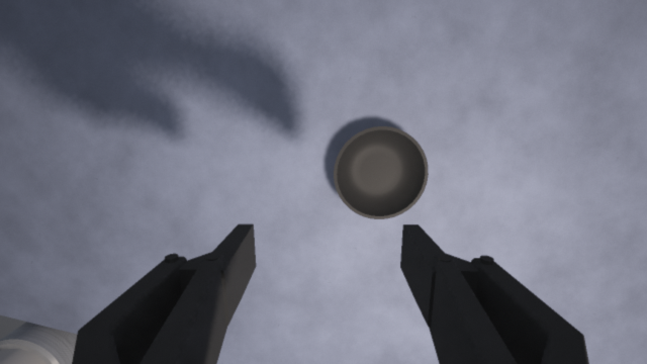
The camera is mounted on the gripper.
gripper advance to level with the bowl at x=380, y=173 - 145 mm
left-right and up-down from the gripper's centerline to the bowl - right by 50 mm, up by 6 mm
